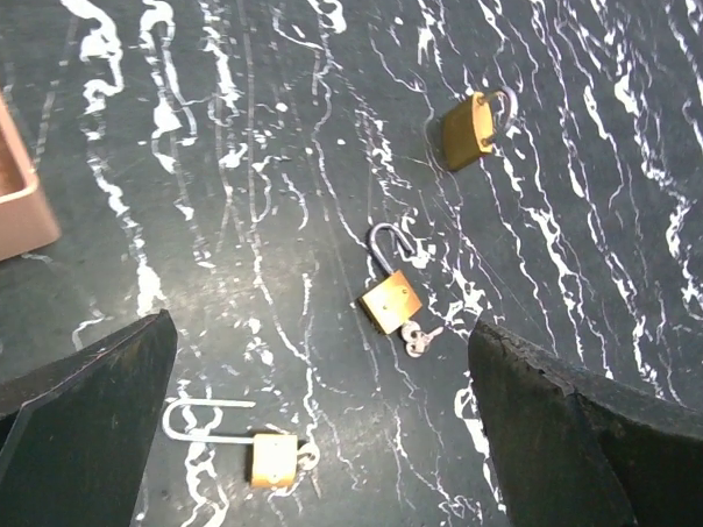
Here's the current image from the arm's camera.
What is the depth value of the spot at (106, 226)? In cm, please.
Around 29.0 cm.

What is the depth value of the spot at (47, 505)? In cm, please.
Around 8.0 cm.

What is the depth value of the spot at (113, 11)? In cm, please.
Around 31.5 cm.

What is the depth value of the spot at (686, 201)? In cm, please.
Around 51.7 cm.

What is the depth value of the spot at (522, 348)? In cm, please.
Around 11.4 cm.

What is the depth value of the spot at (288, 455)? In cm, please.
Around 29.8 cm.

